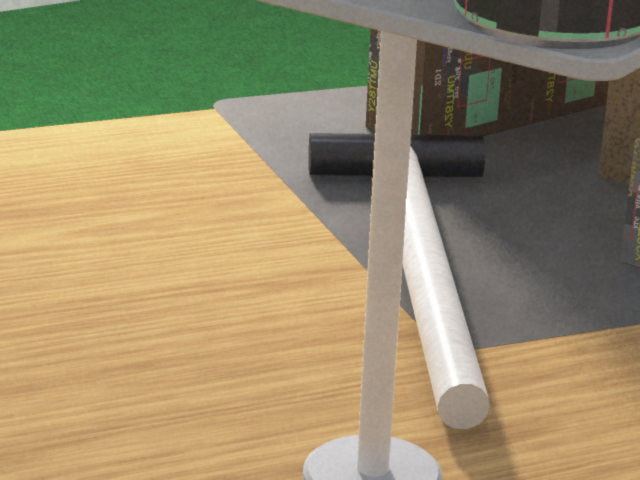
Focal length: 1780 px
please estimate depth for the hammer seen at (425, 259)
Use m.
0.961m

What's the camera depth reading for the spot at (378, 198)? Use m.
0.738m

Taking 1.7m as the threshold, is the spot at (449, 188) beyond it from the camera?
Nope

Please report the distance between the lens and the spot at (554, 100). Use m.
1.239m

